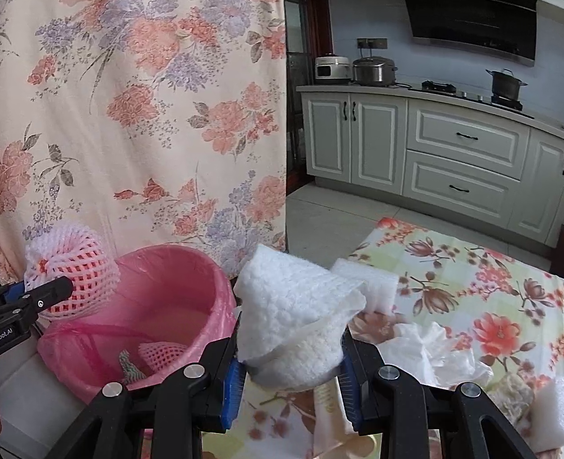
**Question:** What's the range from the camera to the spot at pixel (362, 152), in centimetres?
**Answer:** approximately 171.9 centimetres

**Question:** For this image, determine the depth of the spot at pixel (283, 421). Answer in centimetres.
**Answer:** approximately 22.0 centimetres

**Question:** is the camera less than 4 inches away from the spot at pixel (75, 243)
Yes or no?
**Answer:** no

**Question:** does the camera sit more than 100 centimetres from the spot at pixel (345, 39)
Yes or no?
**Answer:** yes

